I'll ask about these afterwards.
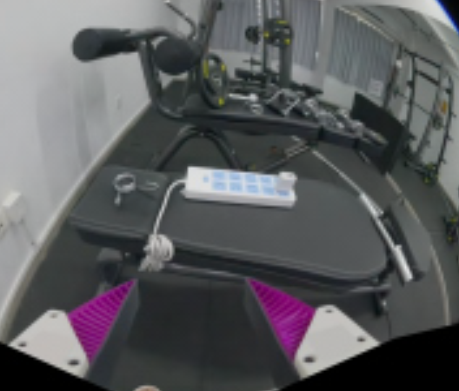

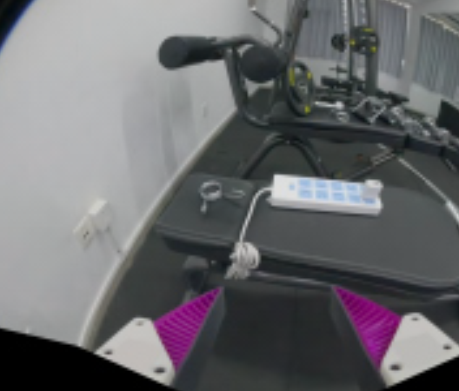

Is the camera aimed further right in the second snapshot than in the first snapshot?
No

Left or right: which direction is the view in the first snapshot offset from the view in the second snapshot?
Right

